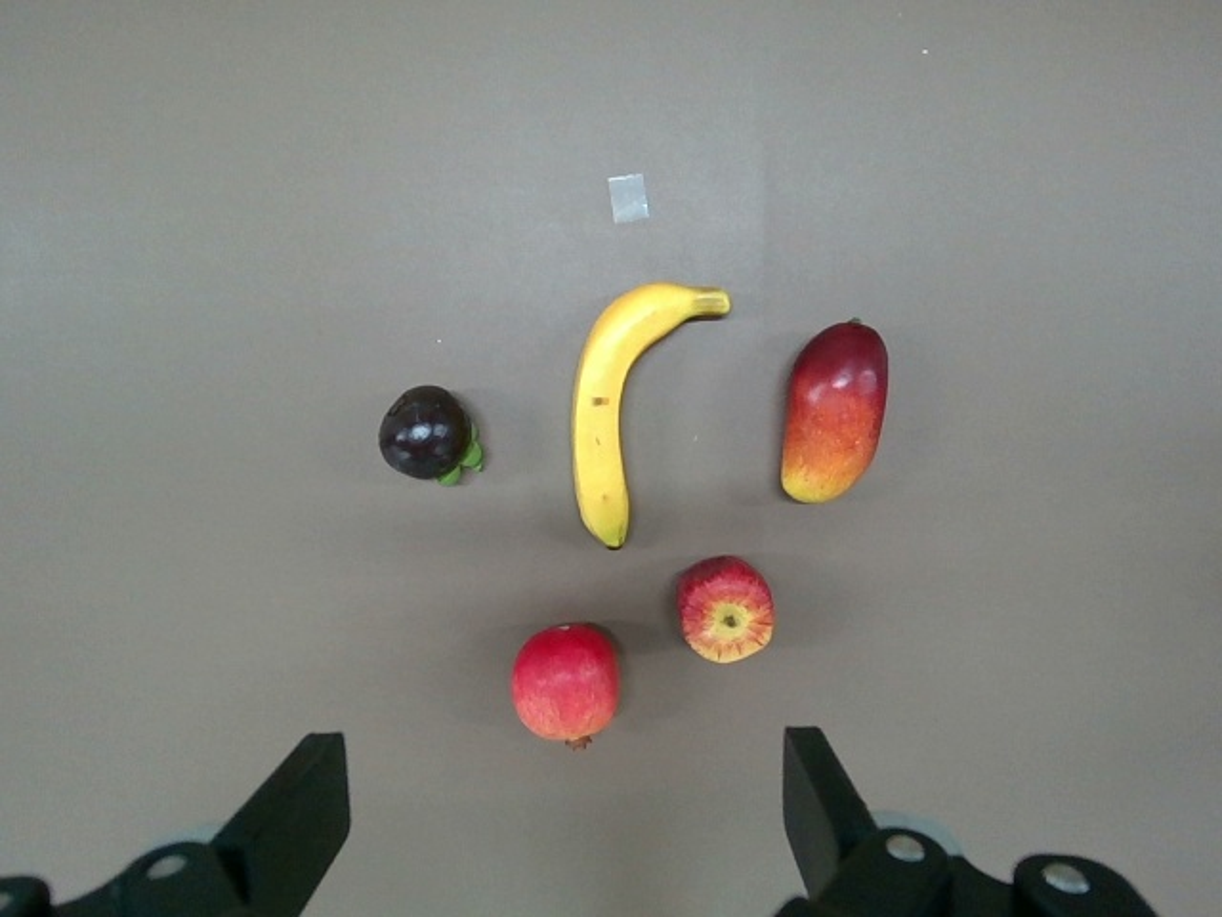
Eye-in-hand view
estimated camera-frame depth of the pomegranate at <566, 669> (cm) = 49.1
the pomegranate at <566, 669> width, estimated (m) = 0.071
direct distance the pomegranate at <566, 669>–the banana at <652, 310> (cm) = 24.2
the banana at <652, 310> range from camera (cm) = 47.8
